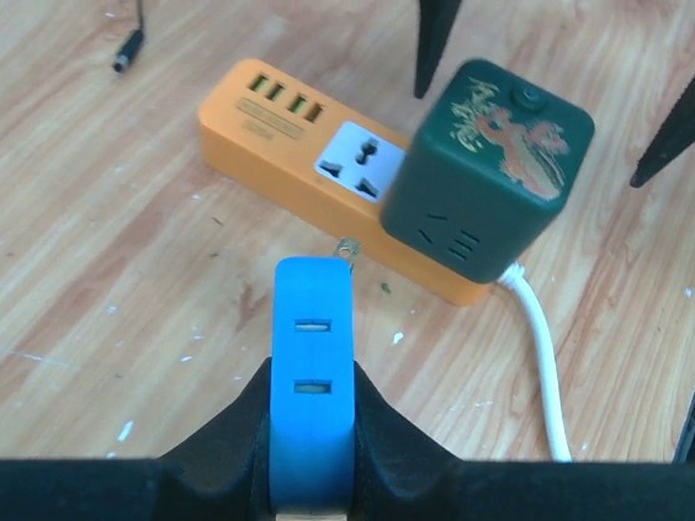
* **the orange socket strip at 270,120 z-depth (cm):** 25
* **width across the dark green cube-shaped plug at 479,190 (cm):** 5
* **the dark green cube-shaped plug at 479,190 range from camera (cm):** 18
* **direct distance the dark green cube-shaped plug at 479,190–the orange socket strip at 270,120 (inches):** 4
